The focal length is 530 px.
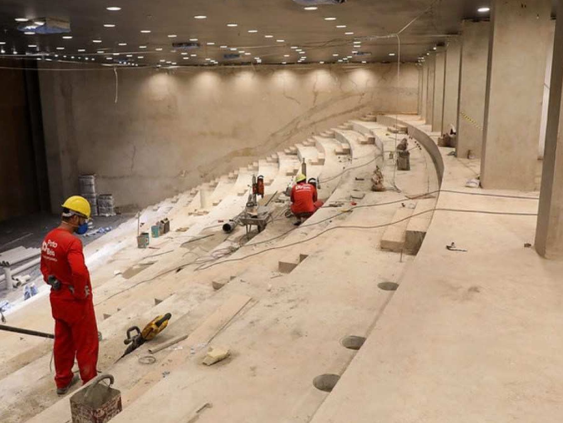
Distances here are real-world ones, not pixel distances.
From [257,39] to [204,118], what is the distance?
9163 mm

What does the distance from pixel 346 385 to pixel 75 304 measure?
8.15ft

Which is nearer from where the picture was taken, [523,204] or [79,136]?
[523,204]

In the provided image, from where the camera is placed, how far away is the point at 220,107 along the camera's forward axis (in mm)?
19594

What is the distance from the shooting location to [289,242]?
659 centimetres

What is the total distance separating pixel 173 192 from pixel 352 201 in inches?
523

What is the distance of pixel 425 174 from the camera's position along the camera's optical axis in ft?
30.1

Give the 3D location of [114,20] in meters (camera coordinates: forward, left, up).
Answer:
(7.71, 2.49, 2.84)

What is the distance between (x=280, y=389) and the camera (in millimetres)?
3001

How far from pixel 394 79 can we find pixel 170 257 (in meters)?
12.6

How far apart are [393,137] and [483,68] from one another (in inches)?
195

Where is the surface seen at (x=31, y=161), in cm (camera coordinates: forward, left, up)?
(1962, 954, 192)

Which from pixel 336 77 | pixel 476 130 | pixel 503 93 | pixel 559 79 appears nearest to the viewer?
pixel 559 79

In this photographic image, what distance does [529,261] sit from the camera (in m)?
4.08

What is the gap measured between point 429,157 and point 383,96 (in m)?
8.85

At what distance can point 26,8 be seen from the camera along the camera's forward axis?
252 inches

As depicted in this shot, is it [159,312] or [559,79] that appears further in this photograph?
[159,312]

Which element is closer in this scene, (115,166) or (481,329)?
(481,329)

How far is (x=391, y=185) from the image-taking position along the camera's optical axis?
841cm

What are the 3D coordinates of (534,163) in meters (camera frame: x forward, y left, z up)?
(6.67, -3.10, 0.59)

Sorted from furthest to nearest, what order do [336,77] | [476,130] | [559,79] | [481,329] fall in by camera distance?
[336,77] → [476,130] → [559,79] → [481,329]

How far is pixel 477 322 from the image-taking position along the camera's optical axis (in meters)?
3.12

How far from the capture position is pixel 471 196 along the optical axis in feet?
20.6
